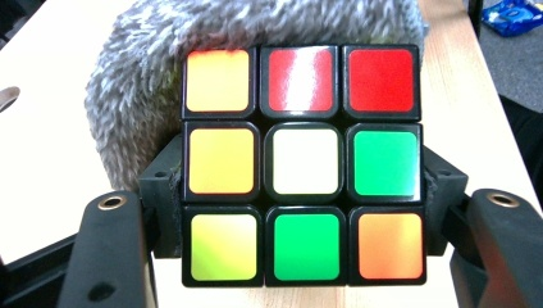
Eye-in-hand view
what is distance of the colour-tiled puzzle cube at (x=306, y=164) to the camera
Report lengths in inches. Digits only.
3.0
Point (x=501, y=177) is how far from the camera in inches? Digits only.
6.9
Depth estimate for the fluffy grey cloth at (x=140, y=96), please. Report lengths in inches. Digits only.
3.6
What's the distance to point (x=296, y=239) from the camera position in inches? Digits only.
3.0
